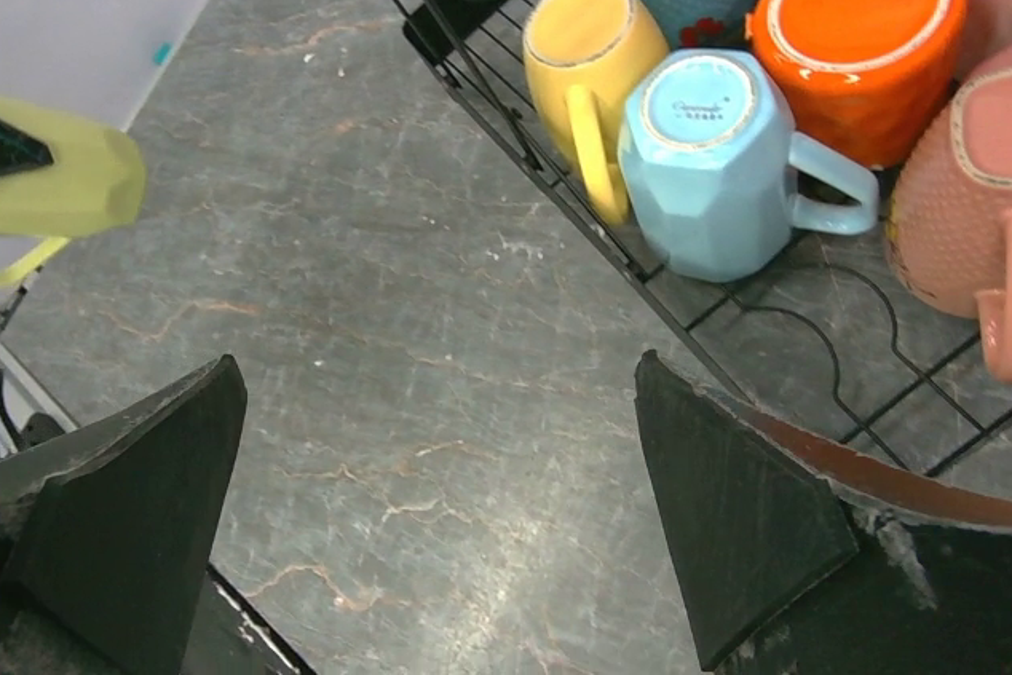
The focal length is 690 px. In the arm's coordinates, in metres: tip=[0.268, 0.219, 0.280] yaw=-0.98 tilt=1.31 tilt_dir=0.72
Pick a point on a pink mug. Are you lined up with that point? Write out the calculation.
Pink mug: at (1004, 221)
Going straight down, the gripper lands at: (654, 495)
Error right in the picture ≈ 0.152 m
Error up in the picture ≈ 0.076 m
Picture right, in the arm's axes = (cos(yaw), sin(yaw)) = (cos(-0.98), sin(-0.98)) = (0.557, -0.830)
Picture up, in the arm's axes = (-sin(yaw), cos(yaw)) = (0.830, 0.557)
Move = error right · picture right + error up · picture up = 0.152 · (0.557, -0.830) + 0.076 · (0.830, 0.557) = (0.148, -0.084) m
Goal = tip + move = (0.268, 0.219) + (0.148, -0.084) = (0.416, 0.135) m
Distance to move = √(0.148² + (-0.084)²) = 0.170 m
Lined up (within 0.02 m)? 0.170 ≥ 0.02, so no
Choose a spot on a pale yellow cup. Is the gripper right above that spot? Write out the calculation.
Pale yellow cup: at (596, 45)
Going straight down, the gripper lands at: (654, 495)
Error right in the picture ≈ 0.018 m, after correcting for the viewing angle (in raw pixels, the point is left of the landing spot)
Error up in the picture ≈ 0.196 m
Picture right, in the arm's axes = (cos(yaw), sin(yaw)) = (cos(-0.98), sin(-0.98)) = (0.557, -0.830)
Picture up, in the arm's axes = (-sin(yaw), cos(yaw)) = (0.830, 0.557)
Move = error right · picture right + error up · picture up = 0.018 · (0.557, -0.830) + 0.196 · (0.830, 0.557) = (0.173, 0.094) m
Goal = tip + move = (0.268, 0.219) + (0.173, 0.094) = (0.441, 0.313) m
Distance to move = √(0.173² + 0.094²) = 0.197 m
Lined up (within 0.02 m)? 0.197 ≥ 0.02, so no
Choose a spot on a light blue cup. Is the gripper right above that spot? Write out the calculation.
Light blue cup: at (714, 149)
Going straight down, the gripper lands at: (654, 495)
Error right in the picture ≈ 0.061 m
Error up in the picture ≈ 0.120 m
Picture right, in the arm's axes = (cos(yaw), sin(yaw)) = (cos(-0.98), sin(-0.98)) = (0.557, -0.830)
Picture up, in the arm's axes = (-sin(yaw), cos(yaw)) = (0.830, 0.557)
Move = error right · picture right + error up · picture up = 0.061 · (0.557, -0.830) + 0.120 · (0.830, 0.557) = (0.134, 0.016) m
Goal = tip + move = (0.268, 0.219) + (0.134, 0.016) = (0.402, 0.235) m
Distance to move = √(0.134² + 0.016²) = 0.135 m
Lined up (within 0.02 m)? 0.135 ≥ 0.02, so no
